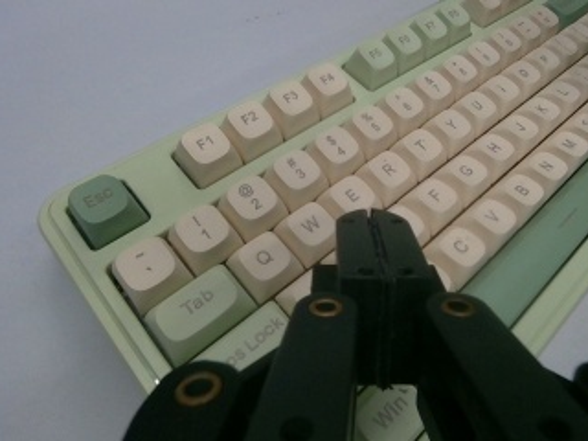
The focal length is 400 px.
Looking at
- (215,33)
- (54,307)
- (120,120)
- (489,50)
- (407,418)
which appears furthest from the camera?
(215,33)

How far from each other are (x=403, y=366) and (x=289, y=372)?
0.098 feet

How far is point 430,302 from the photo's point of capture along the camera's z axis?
0.07 meters

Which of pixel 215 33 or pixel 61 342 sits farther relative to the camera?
pixel 215 33

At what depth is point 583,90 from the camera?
6.91 inches

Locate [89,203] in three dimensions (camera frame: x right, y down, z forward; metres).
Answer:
(-0.062, -0.005, 0.126)

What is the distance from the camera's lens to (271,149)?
153 millimetres

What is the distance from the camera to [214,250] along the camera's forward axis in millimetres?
124

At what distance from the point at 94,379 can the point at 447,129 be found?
0.512 ft

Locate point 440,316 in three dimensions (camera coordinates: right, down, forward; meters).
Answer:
(0.025, 0.016, 0.065)

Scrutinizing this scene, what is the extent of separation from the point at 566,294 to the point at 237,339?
0.11 meters

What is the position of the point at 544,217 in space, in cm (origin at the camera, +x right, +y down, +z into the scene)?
(9.1, -0.1, 13.7)

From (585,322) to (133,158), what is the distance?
0.18 metres

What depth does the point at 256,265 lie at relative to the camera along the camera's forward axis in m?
0.12

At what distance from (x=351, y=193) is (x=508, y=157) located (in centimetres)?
6.6

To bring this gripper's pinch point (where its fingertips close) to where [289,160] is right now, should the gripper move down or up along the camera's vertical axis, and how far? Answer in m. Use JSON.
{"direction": "up", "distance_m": 0.029}

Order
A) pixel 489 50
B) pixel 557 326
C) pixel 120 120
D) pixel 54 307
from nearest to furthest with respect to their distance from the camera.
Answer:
pixel 557 326, pixel 54 307, pixel 489 50, pixel 120 120

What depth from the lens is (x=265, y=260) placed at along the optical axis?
0.12 m

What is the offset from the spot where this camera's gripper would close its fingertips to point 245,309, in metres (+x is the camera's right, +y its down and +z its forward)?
(-0.033, 0.019, 0.007)

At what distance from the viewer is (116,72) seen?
8.70 inches

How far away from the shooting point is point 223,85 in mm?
217

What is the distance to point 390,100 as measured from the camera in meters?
0.16

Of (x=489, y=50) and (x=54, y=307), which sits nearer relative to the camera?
(x=54, y=307)

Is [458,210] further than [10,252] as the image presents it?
No

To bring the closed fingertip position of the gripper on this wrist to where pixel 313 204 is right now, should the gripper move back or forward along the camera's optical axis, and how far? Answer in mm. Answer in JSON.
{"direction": "forward", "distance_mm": 23}

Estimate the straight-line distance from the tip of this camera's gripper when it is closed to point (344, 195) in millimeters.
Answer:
30

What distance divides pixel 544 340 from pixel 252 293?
93mm
